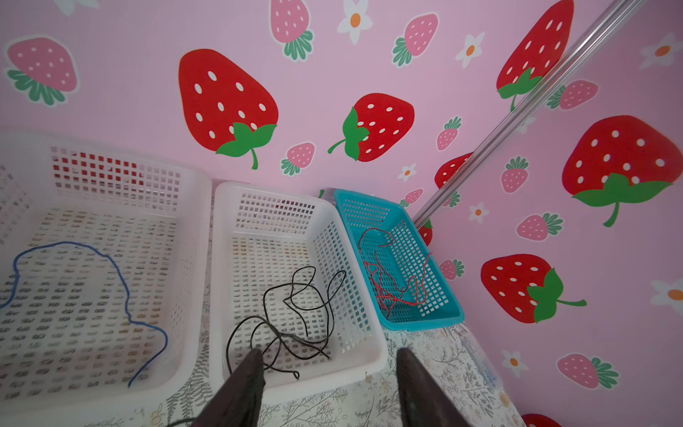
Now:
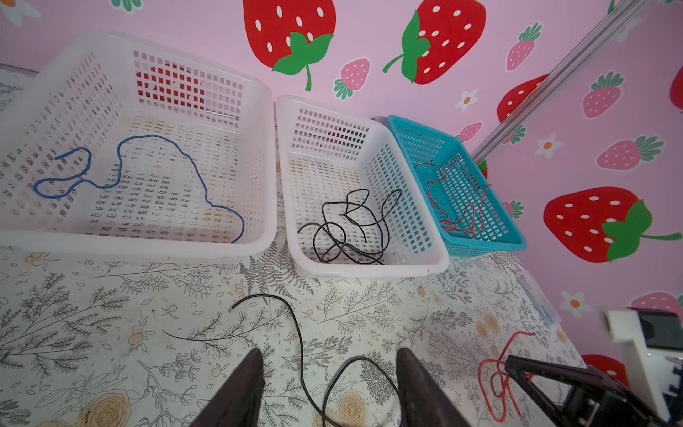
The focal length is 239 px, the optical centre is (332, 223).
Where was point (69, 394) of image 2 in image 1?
out of view
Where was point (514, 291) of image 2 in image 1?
[459, 356]
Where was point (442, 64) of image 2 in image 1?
[381, 146]
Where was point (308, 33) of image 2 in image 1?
[252, 123]
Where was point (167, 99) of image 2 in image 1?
[91, 189]
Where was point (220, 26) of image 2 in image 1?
[157, 118]
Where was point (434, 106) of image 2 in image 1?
[379, 178]
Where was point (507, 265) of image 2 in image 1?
[452, 328]
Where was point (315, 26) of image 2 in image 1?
[258, 118]
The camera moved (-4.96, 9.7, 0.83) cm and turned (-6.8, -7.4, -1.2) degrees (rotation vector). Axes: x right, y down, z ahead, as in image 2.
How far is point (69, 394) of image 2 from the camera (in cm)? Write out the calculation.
Same point in image 1: out of view, so can't triangulate
Depth by eye ≈ 22.5 cm
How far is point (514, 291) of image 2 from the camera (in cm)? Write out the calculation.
Same point in image 1: (459, 356)
Lens distortion: small, but non-square pixels can throw off triangulation
Depth by eye ≈ 58.2 cm
